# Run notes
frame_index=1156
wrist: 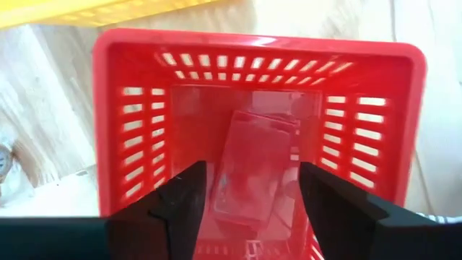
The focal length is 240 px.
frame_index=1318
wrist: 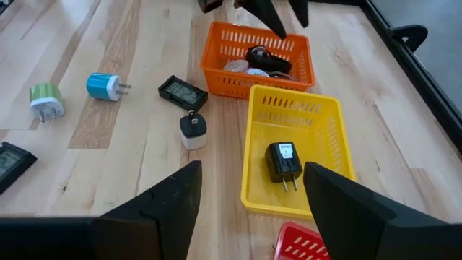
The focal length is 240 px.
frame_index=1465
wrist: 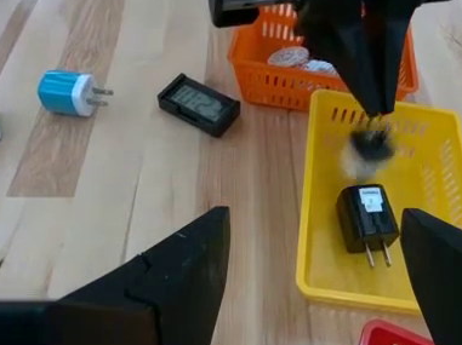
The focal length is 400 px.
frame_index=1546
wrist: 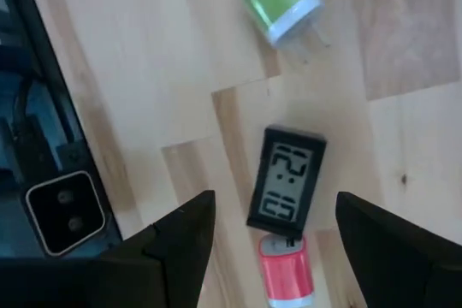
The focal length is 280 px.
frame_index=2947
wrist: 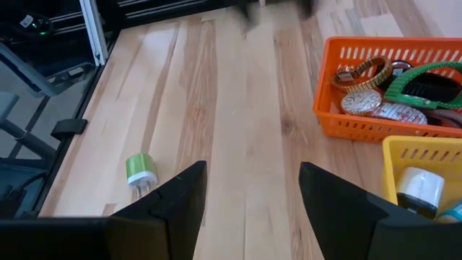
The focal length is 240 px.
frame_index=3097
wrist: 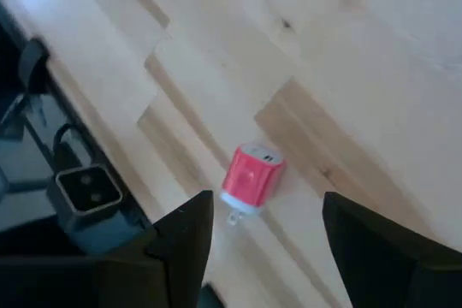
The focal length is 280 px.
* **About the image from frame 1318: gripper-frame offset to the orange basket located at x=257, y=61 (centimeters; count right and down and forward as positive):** (+2.8, -2.9, +27.9)
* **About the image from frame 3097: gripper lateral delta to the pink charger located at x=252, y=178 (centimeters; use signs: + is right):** -0.5
